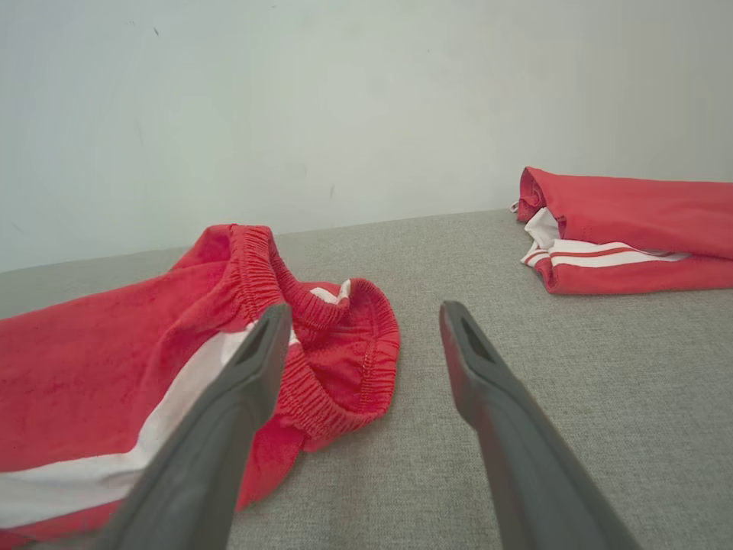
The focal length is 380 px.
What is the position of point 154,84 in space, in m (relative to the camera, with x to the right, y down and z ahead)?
(-0.300, -0.270, 0.554)

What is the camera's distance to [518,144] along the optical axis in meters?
0.549

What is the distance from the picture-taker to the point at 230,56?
53.2 centimetres

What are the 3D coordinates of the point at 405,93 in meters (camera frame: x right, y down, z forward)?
(0.054, -0.249, 0.533)

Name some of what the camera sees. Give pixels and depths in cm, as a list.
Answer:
- waistband (318, 344): 21.7 cm

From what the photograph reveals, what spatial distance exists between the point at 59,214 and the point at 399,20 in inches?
24.66

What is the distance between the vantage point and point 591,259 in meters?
0.254

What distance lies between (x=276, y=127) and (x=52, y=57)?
32.8cm

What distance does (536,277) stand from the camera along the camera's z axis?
0.908 ft

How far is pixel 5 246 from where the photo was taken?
686 millimetres

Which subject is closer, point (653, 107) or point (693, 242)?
point (693, 242)

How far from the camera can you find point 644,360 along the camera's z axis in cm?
19.7

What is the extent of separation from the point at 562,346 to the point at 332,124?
461 mm

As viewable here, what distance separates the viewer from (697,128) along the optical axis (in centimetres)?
51.4

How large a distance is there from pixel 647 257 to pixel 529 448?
0.257 meters

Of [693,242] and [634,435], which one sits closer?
[634,435]

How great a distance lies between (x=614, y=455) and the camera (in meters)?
0.155

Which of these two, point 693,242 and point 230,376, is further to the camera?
point 693,242
